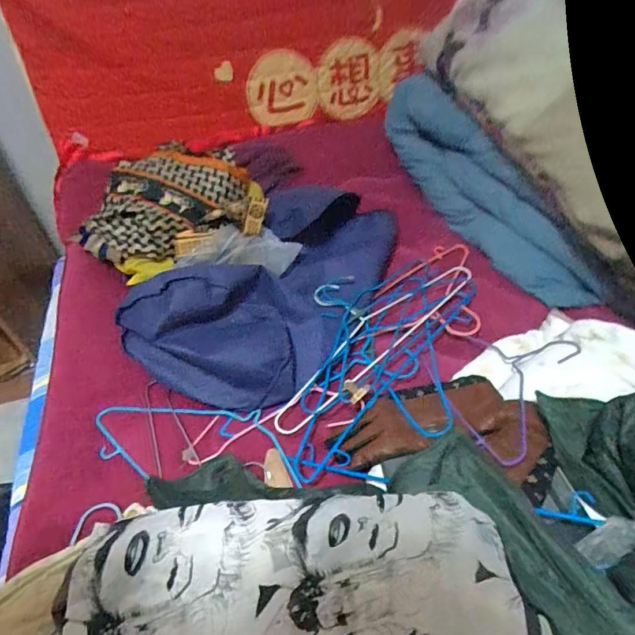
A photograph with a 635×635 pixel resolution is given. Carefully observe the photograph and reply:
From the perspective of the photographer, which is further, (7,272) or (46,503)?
(7,272)

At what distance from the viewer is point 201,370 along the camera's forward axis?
2.423 feet

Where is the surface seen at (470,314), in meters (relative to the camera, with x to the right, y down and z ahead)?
(0.266, -0.005, 0.801)

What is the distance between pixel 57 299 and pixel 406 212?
0.761 m

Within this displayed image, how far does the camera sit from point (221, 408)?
0.742 metres

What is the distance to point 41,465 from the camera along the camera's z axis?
0.675 m

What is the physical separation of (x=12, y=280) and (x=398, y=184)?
0.981 m

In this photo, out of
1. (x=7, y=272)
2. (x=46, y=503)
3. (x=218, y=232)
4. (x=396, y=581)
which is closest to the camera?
(x=396, y=581)

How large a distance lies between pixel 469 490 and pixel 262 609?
25.3cm

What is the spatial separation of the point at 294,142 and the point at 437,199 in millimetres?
473

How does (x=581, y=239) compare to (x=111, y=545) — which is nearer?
(x=111, y=545)

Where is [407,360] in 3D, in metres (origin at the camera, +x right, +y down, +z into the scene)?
(0.148, 0.071, 0.758)

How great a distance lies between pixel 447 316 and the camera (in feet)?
2.648

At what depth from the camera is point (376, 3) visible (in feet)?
3.703

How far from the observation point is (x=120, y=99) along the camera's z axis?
4.148 ft

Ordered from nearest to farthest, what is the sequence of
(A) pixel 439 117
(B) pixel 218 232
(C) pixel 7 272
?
(B) pixel 218 232 < (A) pixel 439 117 < (C) pixel 7 272

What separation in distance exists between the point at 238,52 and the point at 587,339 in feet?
3.383

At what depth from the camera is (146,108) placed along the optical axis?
50.60 inches

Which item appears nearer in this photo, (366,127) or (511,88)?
(511,88)

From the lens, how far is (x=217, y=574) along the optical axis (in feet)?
1.458

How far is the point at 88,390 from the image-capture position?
2.603ft

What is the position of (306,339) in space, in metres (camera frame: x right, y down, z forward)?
(-0.018, 0.038, 0.786)

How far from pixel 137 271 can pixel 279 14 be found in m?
0.670
